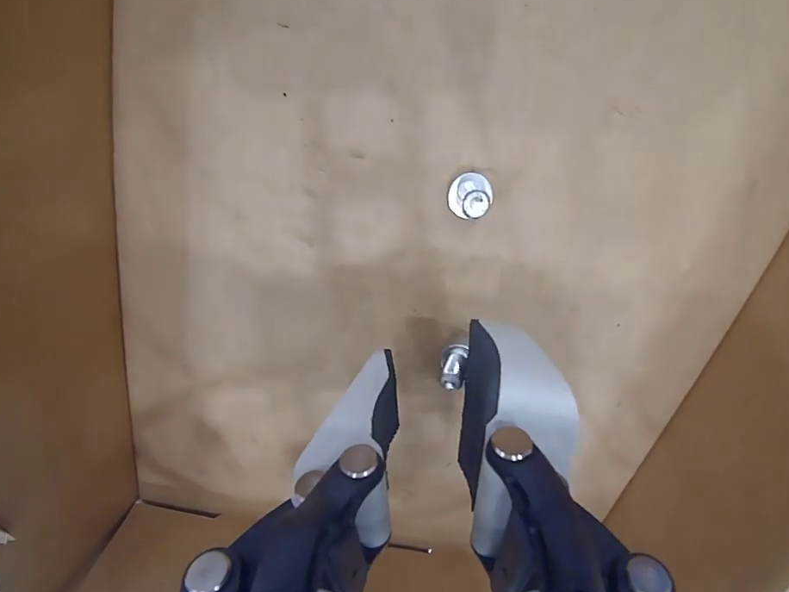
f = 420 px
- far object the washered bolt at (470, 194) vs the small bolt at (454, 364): small bolt
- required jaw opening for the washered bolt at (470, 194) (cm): 1.4
